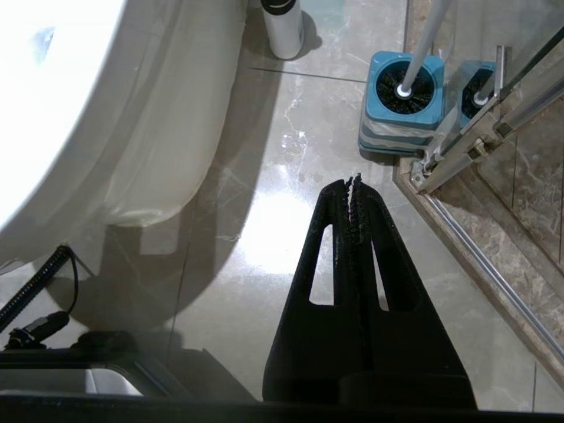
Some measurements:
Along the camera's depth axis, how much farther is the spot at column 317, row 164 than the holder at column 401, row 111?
about 167mm
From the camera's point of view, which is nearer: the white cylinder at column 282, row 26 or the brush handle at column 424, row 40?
the brush handle
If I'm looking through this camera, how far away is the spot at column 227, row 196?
about 674mm
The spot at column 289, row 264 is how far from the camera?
about 637mm
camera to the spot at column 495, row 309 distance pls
about 597mm
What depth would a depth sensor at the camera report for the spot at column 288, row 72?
about 699mm
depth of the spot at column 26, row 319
about 685mm
